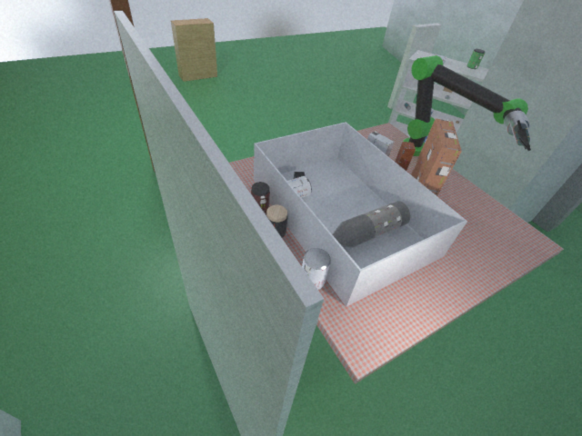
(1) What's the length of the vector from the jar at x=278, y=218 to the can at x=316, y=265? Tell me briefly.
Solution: Roughly 208 mm.
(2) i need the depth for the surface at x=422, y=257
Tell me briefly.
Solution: It's about 978 mm away.
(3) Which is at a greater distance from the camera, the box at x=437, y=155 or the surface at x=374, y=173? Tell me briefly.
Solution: Probably the surface at x=374, y=173.
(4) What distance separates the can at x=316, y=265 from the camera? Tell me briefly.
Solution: I'd say 880 mm.
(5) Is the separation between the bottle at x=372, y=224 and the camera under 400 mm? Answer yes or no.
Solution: No
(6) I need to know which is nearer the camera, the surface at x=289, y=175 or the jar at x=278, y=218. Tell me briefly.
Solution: I'd say the jar at x=278, y=218.
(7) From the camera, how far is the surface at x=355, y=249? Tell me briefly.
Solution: Roughly 1072 mm from the viewpoint.
